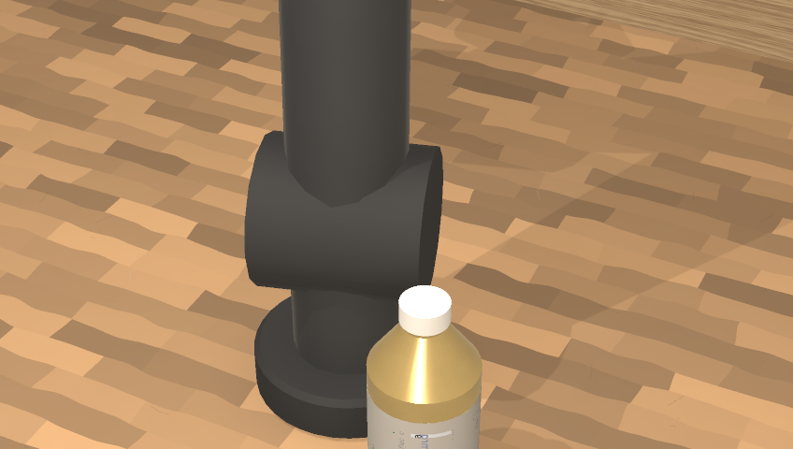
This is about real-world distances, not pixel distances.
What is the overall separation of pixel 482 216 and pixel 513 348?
160 mm

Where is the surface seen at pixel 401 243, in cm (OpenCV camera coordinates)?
(0.3, 1.2, 87.8)

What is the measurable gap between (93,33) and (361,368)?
0.592 meters

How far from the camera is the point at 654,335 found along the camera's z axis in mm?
1045

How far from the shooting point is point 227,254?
1123 millimetres

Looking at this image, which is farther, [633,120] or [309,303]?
[633,120]

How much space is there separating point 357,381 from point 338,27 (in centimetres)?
25.3

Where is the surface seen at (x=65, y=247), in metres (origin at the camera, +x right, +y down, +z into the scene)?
(-0.256, 0.018, 1.131)

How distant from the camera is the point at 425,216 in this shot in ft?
2.911

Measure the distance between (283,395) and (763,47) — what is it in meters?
2.056

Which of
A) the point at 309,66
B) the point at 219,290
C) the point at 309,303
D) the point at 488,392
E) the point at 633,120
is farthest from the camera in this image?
the point at 633,120

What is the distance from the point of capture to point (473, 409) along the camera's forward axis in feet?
2.809

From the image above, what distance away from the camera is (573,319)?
106.0cm

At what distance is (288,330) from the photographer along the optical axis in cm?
99.7

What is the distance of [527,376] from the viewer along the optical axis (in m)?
1.011

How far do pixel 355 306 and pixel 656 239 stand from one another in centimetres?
31.3

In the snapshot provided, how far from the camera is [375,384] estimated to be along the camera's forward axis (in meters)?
0.845

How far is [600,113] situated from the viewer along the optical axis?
128.6cm

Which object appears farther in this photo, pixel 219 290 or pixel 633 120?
pixel 633 120

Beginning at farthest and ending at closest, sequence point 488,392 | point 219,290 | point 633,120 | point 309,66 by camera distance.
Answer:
point 633,120, point 219,290, point 488,392, point 309,66

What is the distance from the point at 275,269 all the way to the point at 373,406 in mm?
111

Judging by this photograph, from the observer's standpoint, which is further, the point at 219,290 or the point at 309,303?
the point at 219,290

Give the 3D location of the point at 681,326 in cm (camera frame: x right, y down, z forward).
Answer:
(20.5, 7.4, 105.3)
